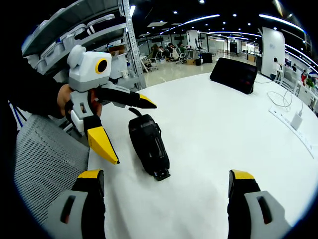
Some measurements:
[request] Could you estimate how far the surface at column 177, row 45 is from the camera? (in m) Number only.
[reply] 4.579
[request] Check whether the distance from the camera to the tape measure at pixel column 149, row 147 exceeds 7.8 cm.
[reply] Yes.
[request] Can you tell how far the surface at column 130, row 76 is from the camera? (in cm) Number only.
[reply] 98.7
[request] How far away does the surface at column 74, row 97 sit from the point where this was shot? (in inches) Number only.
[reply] 4.5
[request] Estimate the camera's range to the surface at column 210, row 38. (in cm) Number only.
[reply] 389.2
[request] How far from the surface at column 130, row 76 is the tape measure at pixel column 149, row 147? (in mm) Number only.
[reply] 1035
